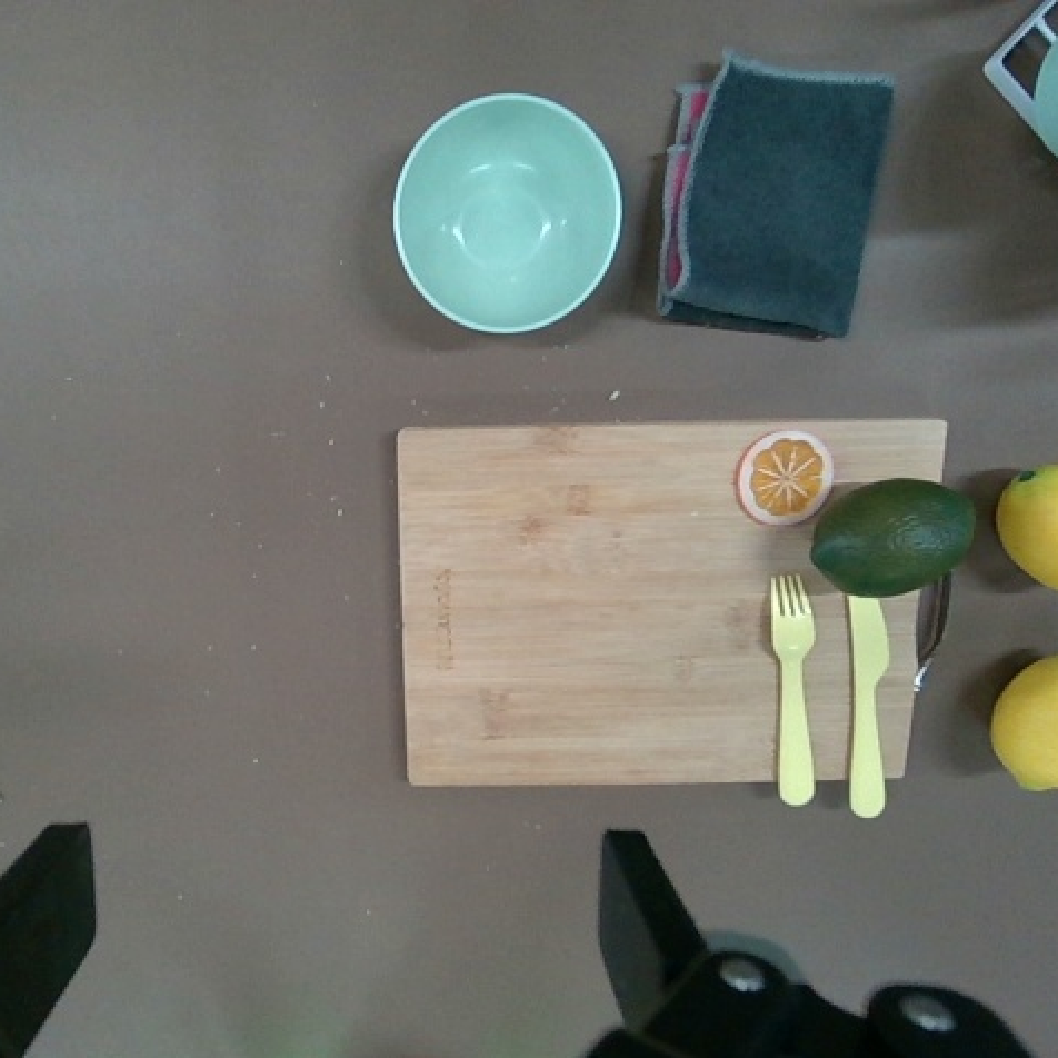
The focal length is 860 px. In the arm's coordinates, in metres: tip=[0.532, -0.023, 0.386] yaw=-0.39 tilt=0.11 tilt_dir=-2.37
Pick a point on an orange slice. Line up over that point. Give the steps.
Orange slice: pixel (785, 472)
Where the gripper would land: (414, 505)
Offset right in the image: about 0.222 m
Offset up in the image: about 0.020 m
Image right, in the arm's axes = (cos(yaw), sin(yaw)) = (cos(-0.39), sin(-0.39)) = (0.925, -0.380)
Image up, in the arm's axes = (-sin(yaw), cos(yaw)) = (0.380, 0.925)
Move = offset right * image right + offset up * image up = 0.222 * (0.925, -0.380) + 0.020 * (0.380, 0.925) = (0.213, -0.066) m
New position = tip + move = (0.532, -0.023) + (0.213, -0.066) = (0.745, -0.089) m
Length of the move = sqrt(0.213^2 + (-0.066)^2) = 0.223 m
Lined up already (within 0.02 m)? 0.223 >= 0.02, so no
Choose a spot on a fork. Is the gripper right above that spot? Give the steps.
Fork: pixel (794, 632)
Where the gripper would land: (414, 505)
Offset right in the image: about 0.235 m
Offset up in the image: about -0.079 m
Image right, in the arm's axes = (cos(yaw), sin(yaw)) = (cos(-0.39), sin(-0.39)) = (0.925, -0.380)
Image up, in the arm's axes = (-sin(yaw), cos(yaw)) = (0.380, 0.925)
Move = offset right * image right + offset up * image up = 0.235 * (0.925, -0.380) + (-0.079) * (0.380, 0.925) = (0.187, -0.162) m
New position = tip + move = (0.532, -0.023) + (0.187, -0.162) = (0.719, -0.185) m
Length of the move = sqrt(0.187^2 + (-0.162)^2) = 0.247 m
Lined up (within 0.02 m)? 0.247 >= 0.02, so no
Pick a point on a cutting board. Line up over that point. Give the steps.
Cutting board: pixel (587, 567)
Where the gripper would land: (414, 505)
Offset right in the image: about 0.107 m
Offset up in the image: about -0.040 m
Image right, in the arm's axes = (cos(yaw), sin(yaw)) = (cos(-0.39), sin(-0.39)) = (0.925, -0.380)
Image up, in the arm's axes = (-sin(yaw), cos(yaw)) = (0.380, 0.925)
Move = offset right * image right + offset up * image up = 0.107 * (0.925, -0.380) + (-0.040) * (0.380, 0.925) = (0.084, -0.078) m
New position = tip + move = (0.532, -0.023) + (0.084, -0.078) = (0.616, -0.101) m
Length of the move = sqrt(0.084^2 + (-0.078)^2) = 0.115 m
Lined up already (within 0.02 m)? 0.115 >= 0.02, so no
